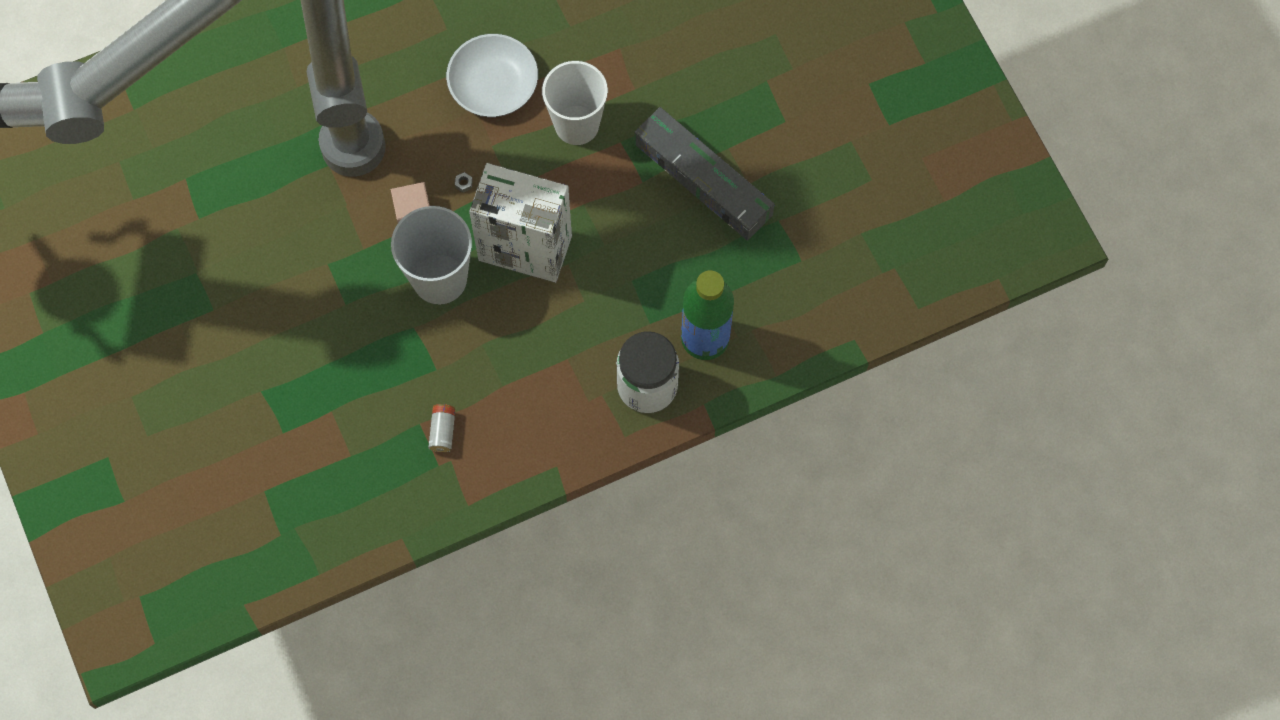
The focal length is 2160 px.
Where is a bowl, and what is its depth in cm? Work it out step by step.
Location: (492, 75)
Edges: (447, 75), (537, 75)
Span in pixels = 537 - 447 = 90 px
True span ≈ 10.9 cm
Distance = focal length × true span / span in pixels = 2160 × 10.9 / 90 = 261.6 cm
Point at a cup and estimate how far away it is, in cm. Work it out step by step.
Location: (575, 100)
Edges: (562, 139), (582, 62)
Span in pixels = √((582 - 562)² + (139 - 62)²) = 80 px
True span ≈ 9.5 cm
Distance = focal length × true span / span in pixels = 2160 × 9.5 / 80 = 256.5 cm
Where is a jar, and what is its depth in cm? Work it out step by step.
Location: (647, 372)
Edges: (617, 372), (678, 372)
Span in pixels = 678 - 617 = 61 px
True span ≈ 6.8 cm
Distance = focal length × true span / span in pixels = 2160 × 6.8 / 61 = 240.8 cm
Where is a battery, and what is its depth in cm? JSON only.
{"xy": [442, 428], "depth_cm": 246.9}
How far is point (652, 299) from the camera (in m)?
2.55
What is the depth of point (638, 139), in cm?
258.8
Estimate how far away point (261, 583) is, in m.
2.44
